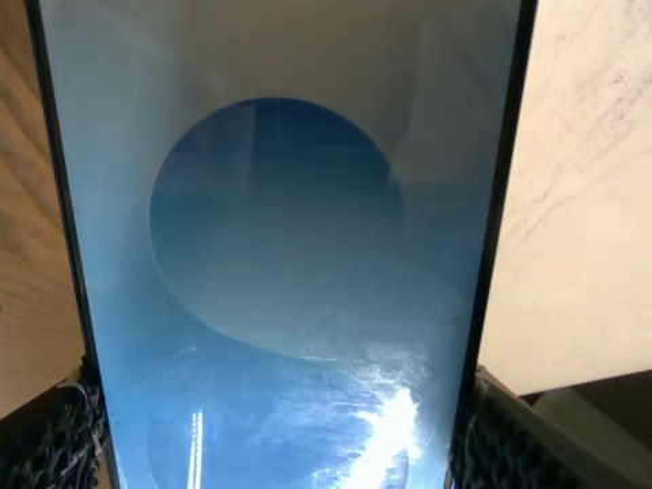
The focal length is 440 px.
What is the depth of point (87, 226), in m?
0.08
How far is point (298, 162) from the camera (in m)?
0.08
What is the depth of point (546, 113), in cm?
37.0
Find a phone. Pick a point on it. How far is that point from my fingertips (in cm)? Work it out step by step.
Where the fingertips would meet: at (281, 401), depth ≈ 9.5 cm
Phone: at (280, 131), depth ≈ 7.4 cm
Ahead = object depth − fingertip depth = 7.4 − 9.5 = -2.1 cm
Right of the fingertips ≈ 0.0 cm
Down from the fingertips ≈ -5.3 cm
Distance = √(ahead² + right² + down²) = √((-2.1)² + 0.0² + (-5.3)²) = 5.7 cm
